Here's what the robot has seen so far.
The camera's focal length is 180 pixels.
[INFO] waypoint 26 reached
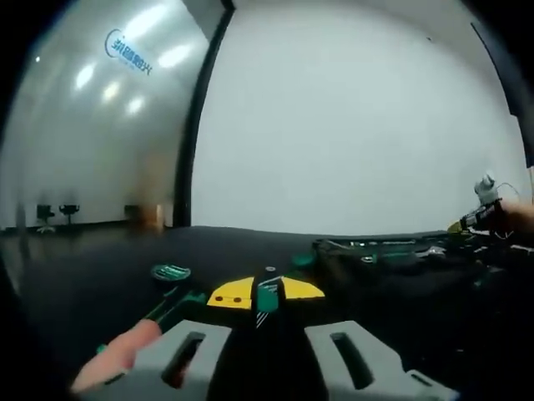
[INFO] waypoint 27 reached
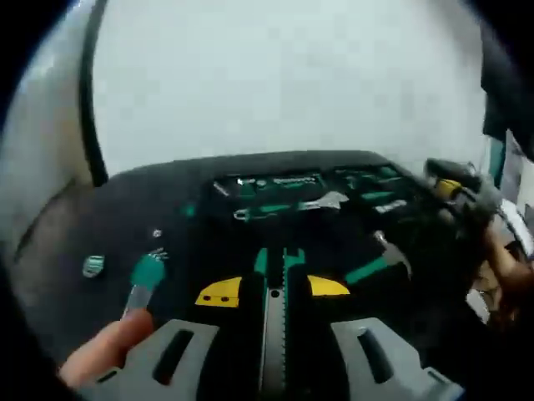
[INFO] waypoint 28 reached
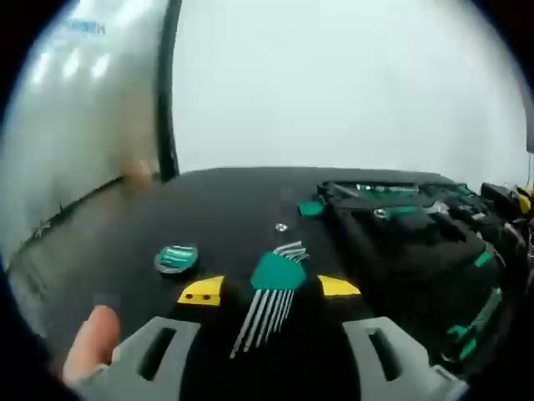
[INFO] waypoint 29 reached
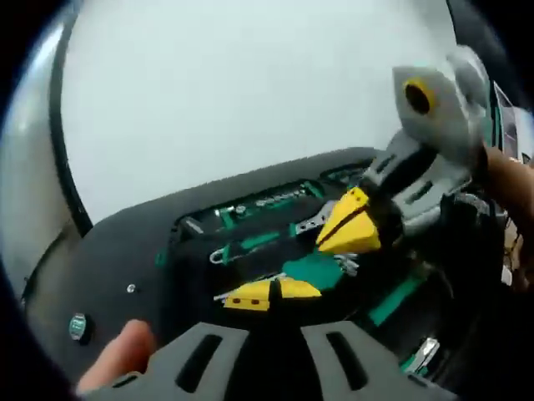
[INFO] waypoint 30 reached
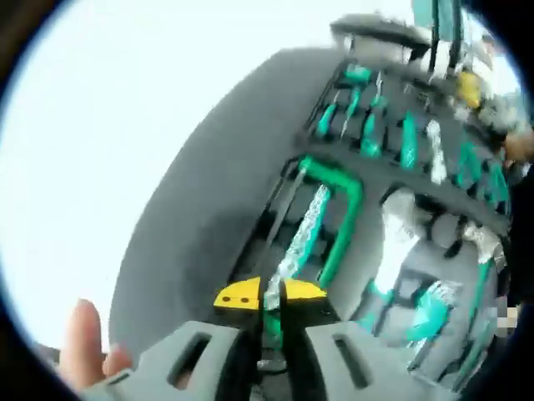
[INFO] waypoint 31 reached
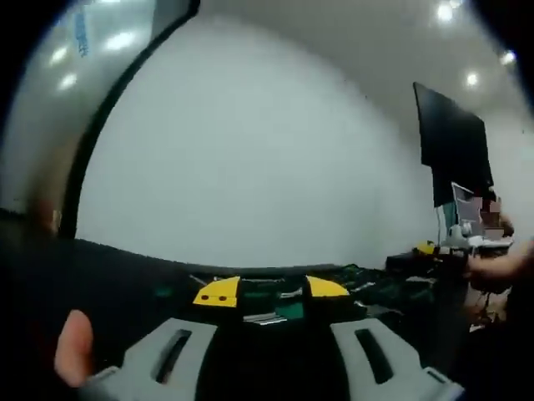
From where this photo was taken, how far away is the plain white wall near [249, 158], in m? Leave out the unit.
0.750
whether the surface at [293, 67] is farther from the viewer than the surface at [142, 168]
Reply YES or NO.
YES
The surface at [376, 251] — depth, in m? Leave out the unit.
1.120
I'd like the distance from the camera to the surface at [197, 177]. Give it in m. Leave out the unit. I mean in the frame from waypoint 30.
0.265
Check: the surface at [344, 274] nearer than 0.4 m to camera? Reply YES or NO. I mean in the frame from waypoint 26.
YES
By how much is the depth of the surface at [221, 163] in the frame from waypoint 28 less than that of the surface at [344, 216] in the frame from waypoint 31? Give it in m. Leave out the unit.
0.351
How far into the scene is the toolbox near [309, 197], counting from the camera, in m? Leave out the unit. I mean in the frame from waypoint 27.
0.312
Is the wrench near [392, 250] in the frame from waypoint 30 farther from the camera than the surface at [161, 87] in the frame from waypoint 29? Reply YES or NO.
NO
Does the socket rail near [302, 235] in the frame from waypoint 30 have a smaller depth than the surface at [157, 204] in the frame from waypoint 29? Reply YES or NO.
YES
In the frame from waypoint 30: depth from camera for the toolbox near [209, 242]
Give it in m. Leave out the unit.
0.203
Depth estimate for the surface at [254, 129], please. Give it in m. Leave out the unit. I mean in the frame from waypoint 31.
0.778
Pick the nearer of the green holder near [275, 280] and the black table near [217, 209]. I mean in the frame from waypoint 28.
green holder
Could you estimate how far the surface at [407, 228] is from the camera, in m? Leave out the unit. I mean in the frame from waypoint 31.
1.477
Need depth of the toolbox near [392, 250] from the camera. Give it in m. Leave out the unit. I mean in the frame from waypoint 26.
0.250
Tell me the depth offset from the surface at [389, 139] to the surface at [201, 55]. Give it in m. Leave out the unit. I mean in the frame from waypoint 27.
-0.361
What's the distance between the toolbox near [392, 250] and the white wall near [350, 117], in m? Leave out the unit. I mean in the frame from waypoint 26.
0.596
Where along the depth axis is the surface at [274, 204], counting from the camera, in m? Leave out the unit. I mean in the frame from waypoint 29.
0.286
